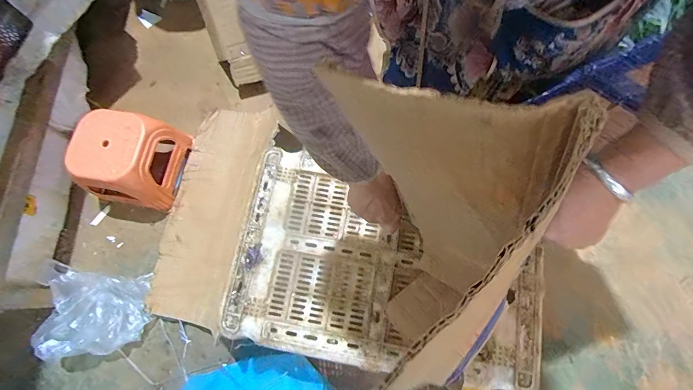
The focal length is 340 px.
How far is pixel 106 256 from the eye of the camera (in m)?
1.03

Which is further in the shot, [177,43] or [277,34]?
[177,43]

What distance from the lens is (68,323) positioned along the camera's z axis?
0.90 meters

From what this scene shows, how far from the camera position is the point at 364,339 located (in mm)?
607

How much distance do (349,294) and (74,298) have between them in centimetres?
80.4

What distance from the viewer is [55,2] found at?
3.034ft

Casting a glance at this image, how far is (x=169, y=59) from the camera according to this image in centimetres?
124.6

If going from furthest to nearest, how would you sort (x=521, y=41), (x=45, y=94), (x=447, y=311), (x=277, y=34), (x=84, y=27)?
(x=84, y=27)
(x=45, y=94)
(x=447, y=311)
(x=521, y=41)
(x=277, y=34)

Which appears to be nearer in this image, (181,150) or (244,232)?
(244,232)

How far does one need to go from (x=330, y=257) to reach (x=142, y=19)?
3.987 ft

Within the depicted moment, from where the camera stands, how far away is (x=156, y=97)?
1234mm

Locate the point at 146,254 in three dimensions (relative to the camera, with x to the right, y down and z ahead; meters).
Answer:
(-0.604, 0.181, 1.031)

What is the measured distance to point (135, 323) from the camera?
0.93 meters

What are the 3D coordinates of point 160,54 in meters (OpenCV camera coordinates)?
(-0.672, -0.508, 1.233)

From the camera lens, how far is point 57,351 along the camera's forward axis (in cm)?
87.0

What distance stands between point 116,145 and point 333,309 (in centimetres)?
74.0

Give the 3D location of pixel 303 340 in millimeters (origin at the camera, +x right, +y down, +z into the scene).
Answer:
(-78, 260, 613)

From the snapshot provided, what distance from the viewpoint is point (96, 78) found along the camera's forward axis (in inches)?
47.22

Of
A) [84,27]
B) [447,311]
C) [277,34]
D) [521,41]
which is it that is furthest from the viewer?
[84,27]

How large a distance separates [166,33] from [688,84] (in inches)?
56.19

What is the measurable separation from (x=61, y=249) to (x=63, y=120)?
39.7 centimetres

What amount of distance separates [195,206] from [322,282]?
0.60 meters

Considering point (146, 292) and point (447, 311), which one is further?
point (146, 292)
